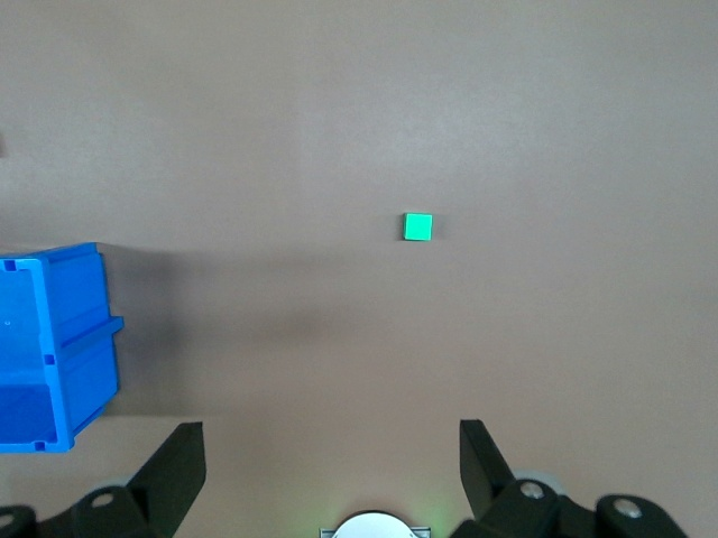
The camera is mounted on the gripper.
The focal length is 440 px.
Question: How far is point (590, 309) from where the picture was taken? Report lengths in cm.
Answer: 65.1 cm

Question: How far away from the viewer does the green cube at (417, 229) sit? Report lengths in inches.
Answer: 23.6 in

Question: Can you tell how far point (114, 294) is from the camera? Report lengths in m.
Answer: 0.660 m

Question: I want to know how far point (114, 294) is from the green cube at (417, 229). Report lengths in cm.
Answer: 46.9 cm

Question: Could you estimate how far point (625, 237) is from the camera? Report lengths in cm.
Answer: 62.9 cm

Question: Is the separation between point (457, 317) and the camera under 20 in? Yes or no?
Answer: No

